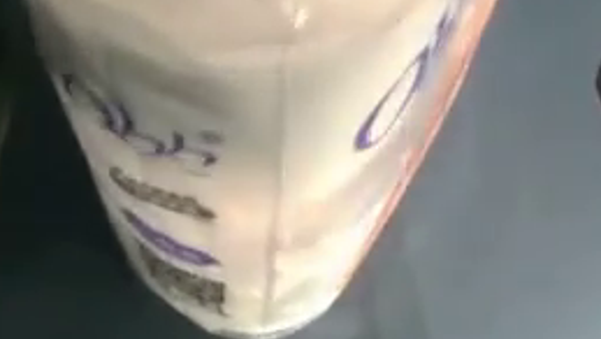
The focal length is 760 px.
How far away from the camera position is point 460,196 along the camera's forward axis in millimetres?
245

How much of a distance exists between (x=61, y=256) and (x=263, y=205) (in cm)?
13.1

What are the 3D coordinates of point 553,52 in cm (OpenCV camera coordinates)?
(8.8, -4.1, 26.9)

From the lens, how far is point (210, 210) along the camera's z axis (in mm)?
133

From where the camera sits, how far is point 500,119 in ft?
0.84

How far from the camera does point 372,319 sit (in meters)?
0.23

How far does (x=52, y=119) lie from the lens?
264 millimetres

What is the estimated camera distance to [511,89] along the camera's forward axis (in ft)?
0.86

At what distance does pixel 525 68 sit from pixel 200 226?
165 millimetres

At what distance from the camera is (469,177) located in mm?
248

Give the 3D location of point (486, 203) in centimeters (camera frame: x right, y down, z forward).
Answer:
(5.8, 1.0, 24.3)

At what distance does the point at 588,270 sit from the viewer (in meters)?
0.23

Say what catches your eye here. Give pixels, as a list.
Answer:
- pack (258, 107)
